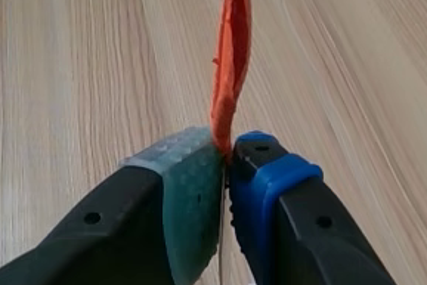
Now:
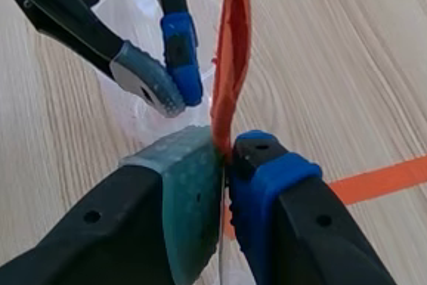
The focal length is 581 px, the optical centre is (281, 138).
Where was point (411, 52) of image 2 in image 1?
out of view
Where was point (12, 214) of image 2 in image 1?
out of view
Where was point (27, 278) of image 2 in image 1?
on the gripper
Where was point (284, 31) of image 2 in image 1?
out of view
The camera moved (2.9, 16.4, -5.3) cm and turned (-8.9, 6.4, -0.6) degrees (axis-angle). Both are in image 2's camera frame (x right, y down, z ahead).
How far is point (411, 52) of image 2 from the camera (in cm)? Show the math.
Match in image 1: out of view, so can't triangulate
Estimated depth: about 49.0 cm
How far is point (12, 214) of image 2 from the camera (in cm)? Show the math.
Match in image 1: out of view, so can't triangulate
Estimated depth: about 38.8 cm
